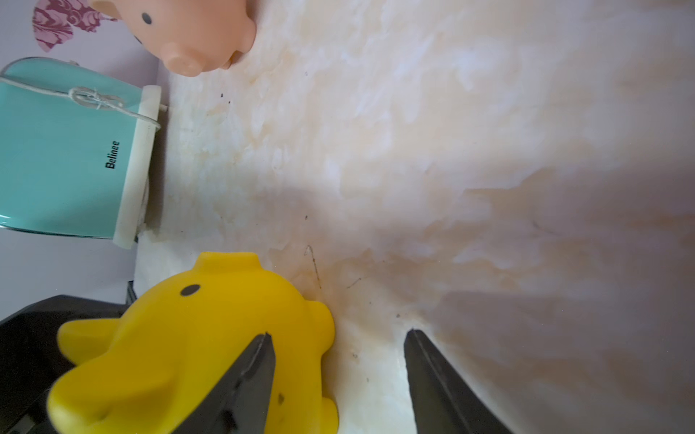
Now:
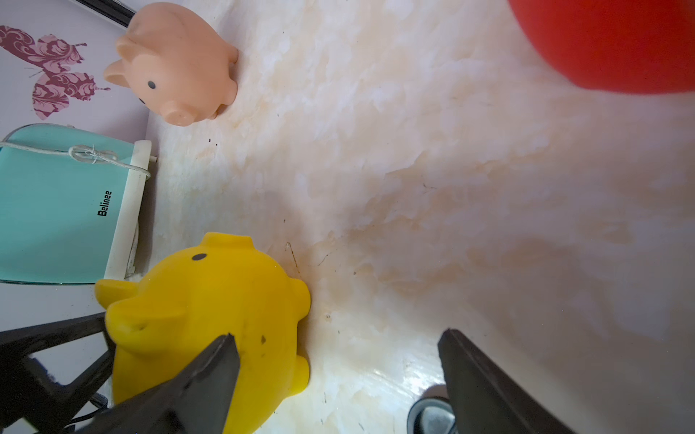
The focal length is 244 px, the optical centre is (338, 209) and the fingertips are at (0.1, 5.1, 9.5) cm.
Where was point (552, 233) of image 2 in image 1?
out of view
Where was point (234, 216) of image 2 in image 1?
[247, 195]
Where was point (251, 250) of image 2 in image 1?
[258, 271]
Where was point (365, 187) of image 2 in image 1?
[427, 201]
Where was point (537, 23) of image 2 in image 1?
out of view
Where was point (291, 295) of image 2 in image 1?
[311, 326]
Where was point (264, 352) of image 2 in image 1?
[283, 415]
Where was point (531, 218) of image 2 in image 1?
out of view
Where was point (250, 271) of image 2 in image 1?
[258, 305]
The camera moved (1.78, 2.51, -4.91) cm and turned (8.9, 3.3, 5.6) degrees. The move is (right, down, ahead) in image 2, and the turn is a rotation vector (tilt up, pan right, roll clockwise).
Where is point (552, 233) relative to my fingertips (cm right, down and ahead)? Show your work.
Same point in image 1: out of view, so can't triangulate
Depth by eye ≈ 10.3 cm
Right of the camera = (x − centre x) × depth ÷ focal length = (552 − 338) × 10.3 ÷ 244 = 9.0 cm
Down from the camera = (y − centre y) × depth ÷ focal length = (233 − 209) × 10.3 ÷ 244 = 1.0 cm
From the fingertips = (right, down, depth) − fingertips = (9.0, 1.0, 10.3) − (0.1, 5.1, 9.5) = (8.9, -4.1, 0.8) cm
Between the fingers? no
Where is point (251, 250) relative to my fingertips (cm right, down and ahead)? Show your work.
Same point in image 1: (258, 271)
Lens distortion: small
Without the rotation = (258, 271) rotated by (-8.9, -3.3, -5.6) degrees = (246, 324)
Disparity in y = 324 − 250 = 74 px
Pixels from centre = 324 − 209 = 115 px
Depth = (focal length × move down − pixels from centre × move ahead) ÷ disparity = (244 × 2.51 − 115 × (-4.91)) ÷ 74 = (612.44 − (-564.65)) ÷ 74 = 1177.09 ÷ 74 = 15.9 cm
Right of the camera ≈ -5.7 cm
Down from the camera ≈ 2.5 cm
From the fingertips = (right, down, depth) − fingertips = (-5.7, 2.5, 15.9) − (0.1, 5.1, 9.5) = (-5.8, -2.6, 6.4) cm
Between the fingers? no
